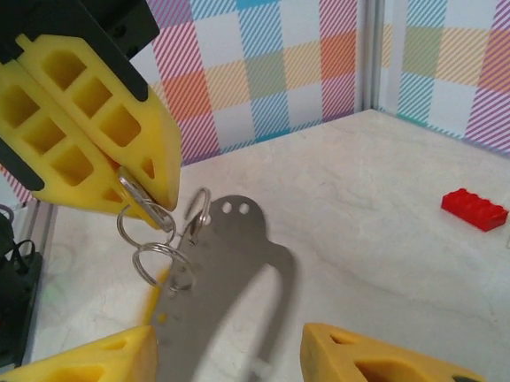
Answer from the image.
Seen from the camera, does reaching the red block at pixel [474, 210] from its right put the hand between the strip at pixel [235, 256] and the red block at pixel [474, 210]? Answer in JSON.
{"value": "no"}
If the robot pushed the red block at pixel [474, 210] sideways toward the strip at pixel [235, 256], would it push to the left or right, as seen by the camera? Answer in JSON.
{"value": "left"}
